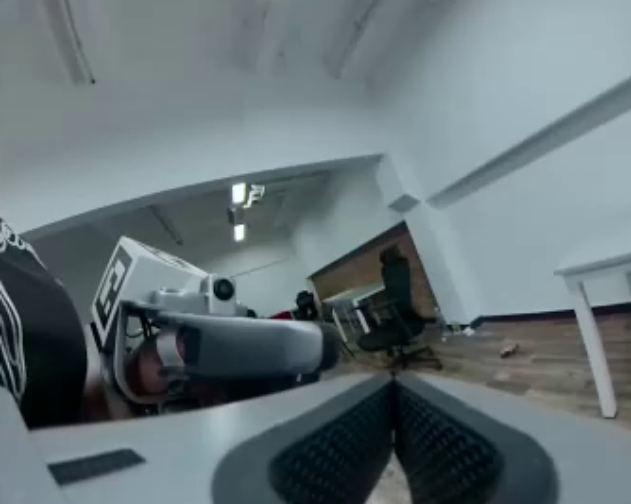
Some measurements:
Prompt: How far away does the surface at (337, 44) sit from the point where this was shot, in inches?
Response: 101.6 inches

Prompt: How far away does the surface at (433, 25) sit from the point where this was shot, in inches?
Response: 75.5 inches

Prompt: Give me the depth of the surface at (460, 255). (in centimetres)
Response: 271.8 centimetres

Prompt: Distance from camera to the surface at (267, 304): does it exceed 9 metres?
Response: no

